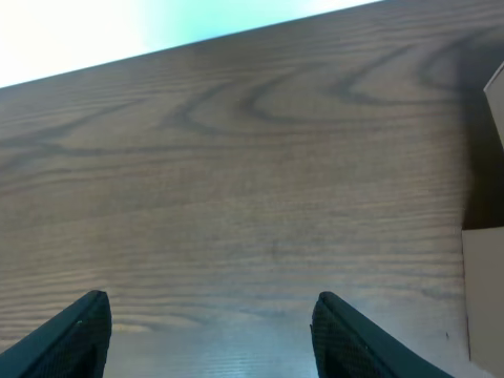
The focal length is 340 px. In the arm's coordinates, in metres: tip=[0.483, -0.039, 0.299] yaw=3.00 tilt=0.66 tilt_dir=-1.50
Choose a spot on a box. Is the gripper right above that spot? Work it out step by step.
Box: pixel (501, 250)
Going straight down, the gripper lands at: (249, 268)
Gap right in the picture ≈ 0.224 m
Gap up in the picture ≈ 0.021 m
Picture right, in the arm's axes = (cos(yaw), sin(yaw)) = (cos(3.00), sin(3.00)) = (-0.990, 0.141)
Picture up, in the arm's axes = (-sin(yaw), cos(yaw)) = (-0.141, -0.990)
Move = gap right × picture right + gap up × picture up = 0.224 × (-0.990, 0.141) + 0.021 × (-0.141, -0.990) = (-0.225, 0.011) m
Target = tip + move = (0.483, -0.039) + (-0.225, 0.011) = (0.258, -0.028) m
Length of the move = √((-0.225)² + 0.011²) = 0.225 m
Lined up (within 0.02 m)? 0.225 ≥ 0.02, so no
